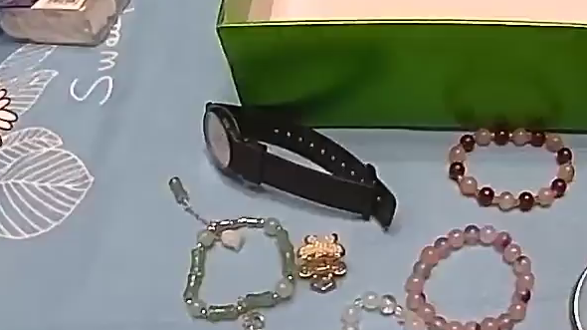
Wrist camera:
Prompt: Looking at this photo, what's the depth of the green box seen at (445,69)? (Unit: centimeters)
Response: 26.8 cm.

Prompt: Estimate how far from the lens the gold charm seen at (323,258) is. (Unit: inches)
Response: 10.4 in.

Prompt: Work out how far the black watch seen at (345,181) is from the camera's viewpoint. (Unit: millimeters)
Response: 274 mm.

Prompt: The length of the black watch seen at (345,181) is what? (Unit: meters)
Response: 0.097 m.

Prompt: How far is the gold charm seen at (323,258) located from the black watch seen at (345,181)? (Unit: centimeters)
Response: 3.6 cm.

